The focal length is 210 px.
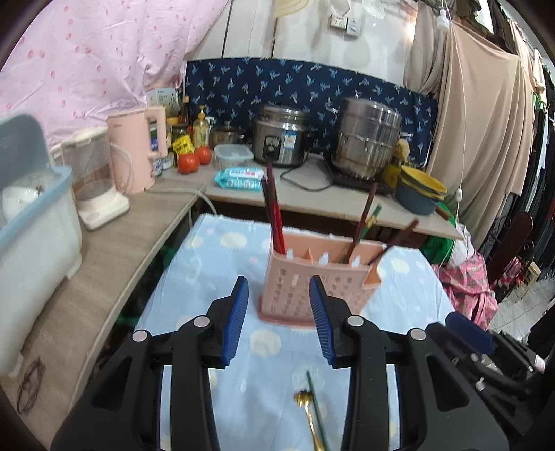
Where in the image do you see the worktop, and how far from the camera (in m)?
[409, 298], 0.413 m

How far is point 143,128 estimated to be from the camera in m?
0.462

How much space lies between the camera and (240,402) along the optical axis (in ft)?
0.700

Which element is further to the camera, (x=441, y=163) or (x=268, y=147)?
(x=441, y=163)

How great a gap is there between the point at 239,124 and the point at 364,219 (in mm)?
1031

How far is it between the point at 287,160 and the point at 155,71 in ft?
2.535

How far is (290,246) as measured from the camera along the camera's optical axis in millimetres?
322

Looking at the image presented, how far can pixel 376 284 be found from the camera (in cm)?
30.6

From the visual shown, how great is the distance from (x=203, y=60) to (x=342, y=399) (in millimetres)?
1404

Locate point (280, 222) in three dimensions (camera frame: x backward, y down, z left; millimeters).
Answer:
(-294, -3, -3)

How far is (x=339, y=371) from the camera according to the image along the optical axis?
0.269m

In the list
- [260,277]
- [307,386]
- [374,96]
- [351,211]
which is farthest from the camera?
[374,96]

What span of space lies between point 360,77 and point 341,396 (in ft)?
4.112

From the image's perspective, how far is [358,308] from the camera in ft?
1.091

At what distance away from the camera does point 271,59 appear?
85.2cm

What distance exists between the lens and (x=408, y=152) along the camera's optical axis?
33.56 inches

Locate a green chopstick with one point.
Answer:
(317, 413)

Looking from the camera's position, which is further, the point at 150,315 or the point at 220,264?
the point at 220,264

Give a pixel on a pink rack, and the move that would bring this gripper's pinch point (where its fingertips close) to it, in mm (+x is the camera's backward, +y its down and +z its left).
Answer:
(296, 295), offset (-166, 66, -27)

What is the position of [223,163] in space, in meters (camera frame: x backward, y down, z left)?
(-0.758, -0.228, 0.205)
